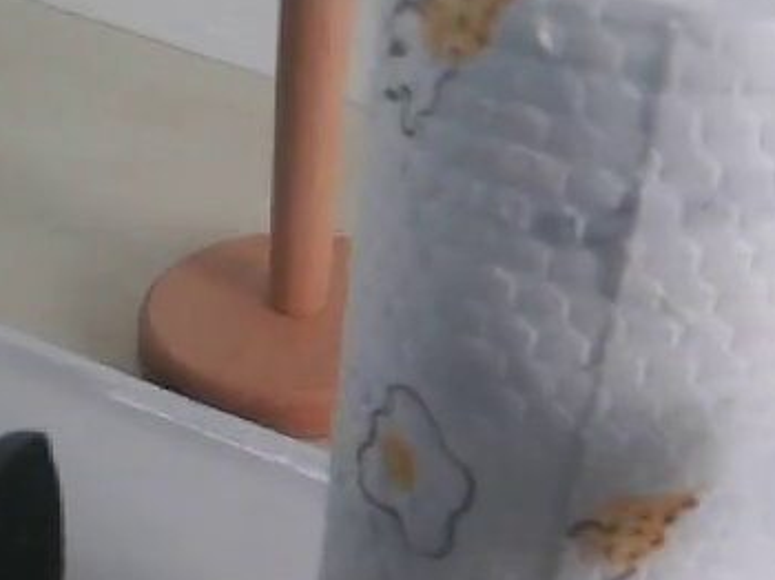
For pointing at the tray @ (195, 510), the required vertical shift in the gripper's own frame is down.
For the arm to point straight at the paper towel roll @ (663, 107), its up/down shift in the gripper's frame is 4cm up.
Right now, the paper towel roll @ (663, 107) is 5cm from the gripper tips.
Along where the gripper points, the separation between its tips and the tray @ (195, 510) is 21cm.
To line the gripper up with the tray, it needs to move 11cm left.
